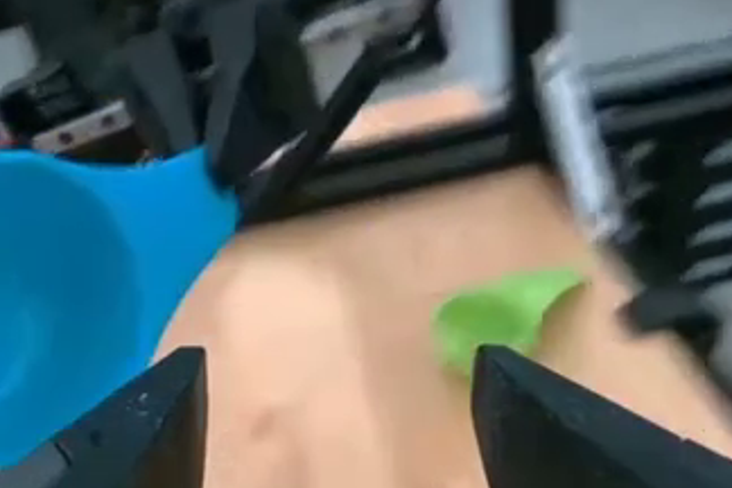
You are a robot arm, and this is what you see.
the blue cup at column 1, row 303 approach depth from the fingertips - 61 mm
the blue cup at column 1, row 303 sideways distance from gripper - left: 75 mm
